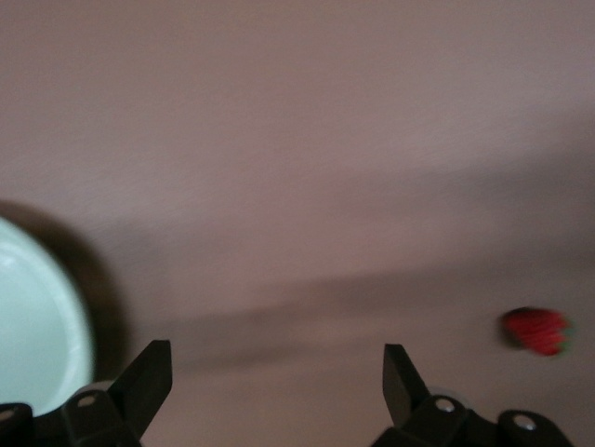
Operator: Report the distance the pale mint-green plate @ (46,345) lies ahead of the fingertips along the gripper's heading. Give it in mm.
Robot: Looks like 82 millimeters.
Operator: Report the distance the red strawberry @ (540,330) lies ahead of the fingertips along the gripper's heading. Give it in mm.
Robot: Looks like 74 millimeters.
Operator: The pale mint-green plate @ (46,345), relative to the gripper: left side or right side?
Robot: Left, judging by the image.
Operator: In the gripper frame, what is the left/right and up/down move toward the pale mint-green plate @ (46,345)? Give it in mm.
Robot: Shift 167 millimeters to the left and 27 millimeters down.
